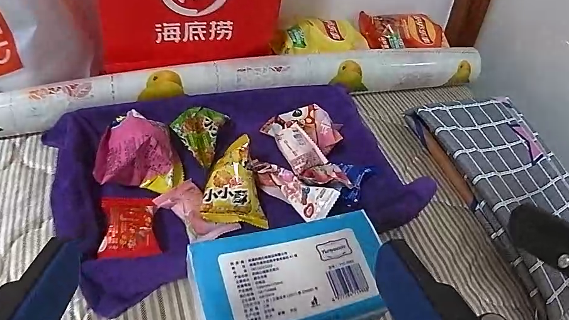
To shove the green snack packet at <197, 125> toward the middle of the image, which side of it do you press on, right or left?

left

Someone sees this photo reflected in a mirror. Which half, right or left, should they look at to find the green snack packet at <197, 125>?

right

